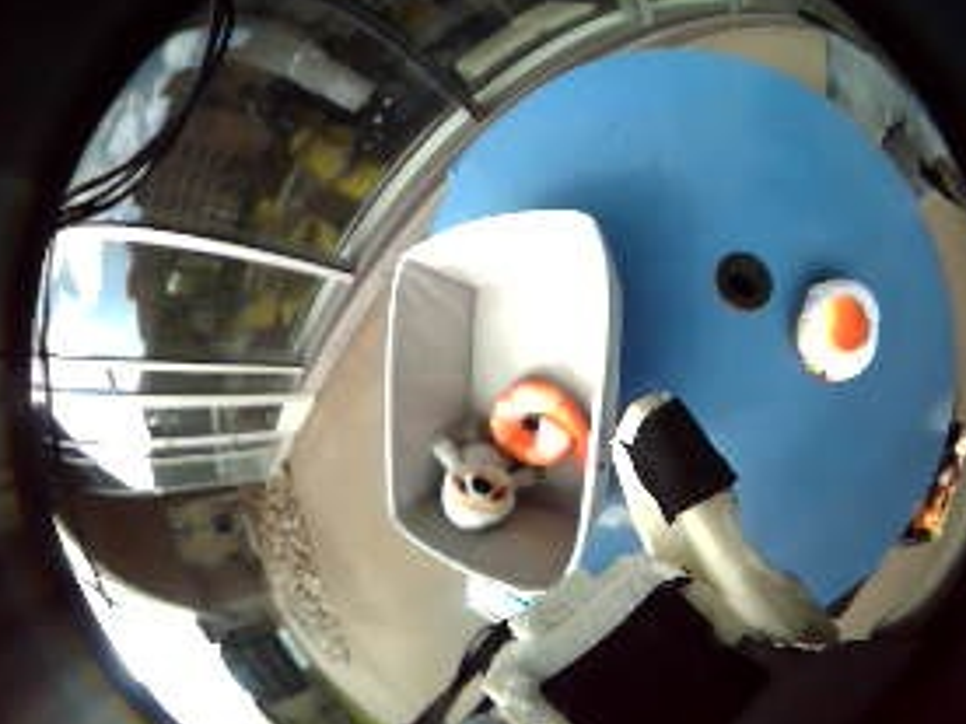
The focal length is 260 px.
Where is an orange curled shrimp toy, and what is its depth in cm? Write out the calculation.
Location: (540, 424)
Edges: (539, 379), (539, 466)
Span in the image = 466 − 379 = 87 px
Physical span ≈ 11.3 cm
Depth = focal length × physical span / span in the image = 260 × 11.3 / 87 = 33.8 cm
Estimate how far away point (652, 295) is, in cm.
29.7
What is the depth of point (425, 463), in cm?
33.7
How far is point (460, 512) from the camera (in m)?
0.28
